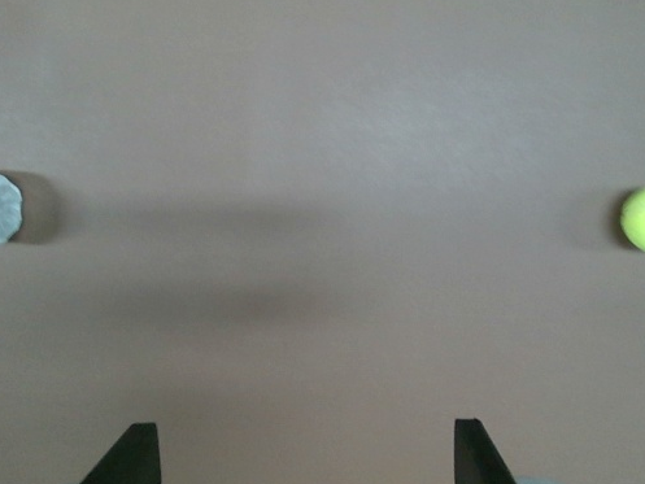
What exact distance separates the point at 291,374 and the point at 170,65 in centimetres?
34.7

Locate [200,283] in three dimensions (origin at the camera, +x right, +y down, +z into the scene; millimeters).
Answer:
(-130, 44, 542)

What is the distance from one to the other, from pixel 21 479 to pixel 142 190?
369 millimetres

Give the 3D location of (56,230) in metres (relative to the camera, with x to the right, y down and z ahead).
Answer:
(-0.283, -0.012, 0.541)

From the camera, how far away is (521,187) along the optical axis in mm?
512

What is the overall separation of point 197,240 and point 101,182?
0.381 ft

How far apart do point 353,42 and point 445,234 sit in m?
0.216

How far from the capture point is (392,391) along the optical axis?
552mm

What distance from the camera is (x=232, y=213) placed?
0.529 metres

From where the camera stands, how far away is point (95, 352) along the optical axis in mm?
559

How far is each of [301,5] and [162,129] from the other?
186 mm

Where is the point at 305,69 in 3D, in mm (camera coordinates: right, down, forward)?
(-17, -173, 504)

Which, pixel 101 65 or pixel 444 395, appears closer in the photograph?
pixel 101 65

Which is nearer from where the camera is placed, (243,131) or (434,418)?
(243,131)

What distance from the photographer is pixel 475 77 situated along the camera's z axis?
498mm

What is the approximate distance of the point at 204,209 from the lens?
53.0cm

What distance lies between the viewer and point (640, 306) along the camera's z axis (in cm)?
52.6

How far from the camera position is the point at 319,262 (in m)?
0.533

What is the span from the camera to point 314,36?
0.499 metres

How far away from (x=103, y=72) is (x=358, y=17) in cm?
26.3

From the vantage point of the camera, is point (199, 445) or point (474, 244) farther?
point (199, 445)
